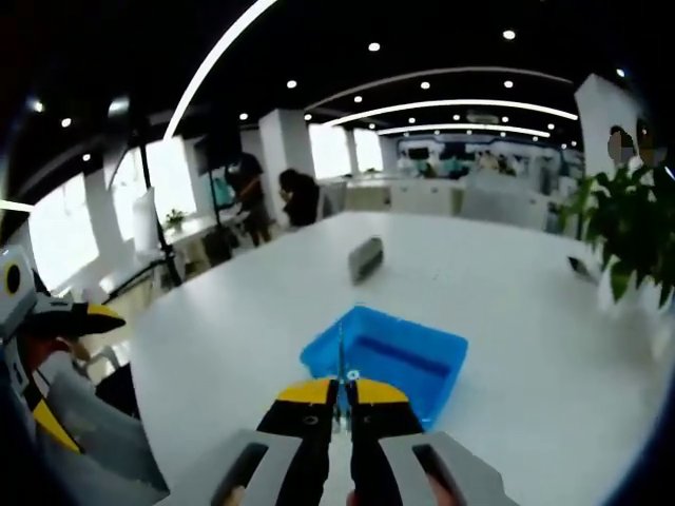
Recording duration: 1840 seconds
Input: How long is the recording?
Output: 1840 seconds
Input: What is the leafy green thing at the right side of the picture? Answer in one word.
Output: Plant
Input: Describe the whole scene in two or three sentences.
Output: A gripper with yellow-tipped jaws reaches over a white table that holds a blue tray and a small grey object. Behind it is a large, bright room with people, desks and windows on the left. The ceiling is dark, with curved strip lights and small round lights.
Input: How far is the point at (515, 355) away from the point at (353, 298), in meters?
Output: 0.319 metres
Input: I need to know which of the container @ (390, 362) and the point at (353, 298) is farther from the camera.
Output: the point at (353, 298)
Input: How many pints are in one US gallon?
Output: 8 pints
